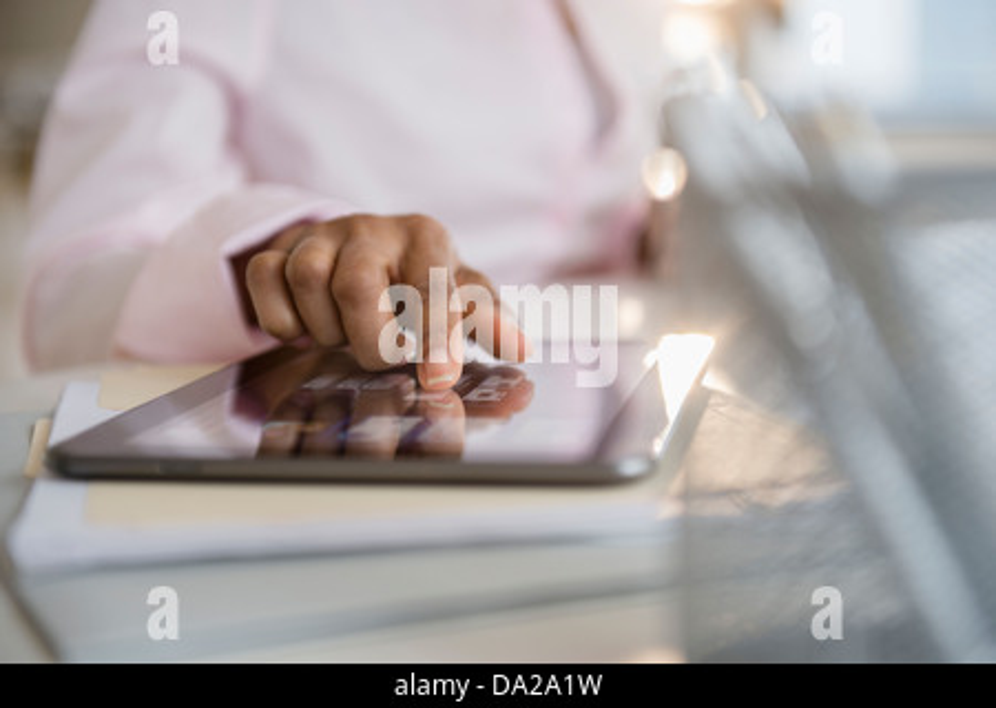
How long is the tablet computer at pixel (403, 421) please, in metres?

0.225 metres

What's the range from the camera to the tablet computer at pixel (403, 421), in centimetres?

55.7 centimetres

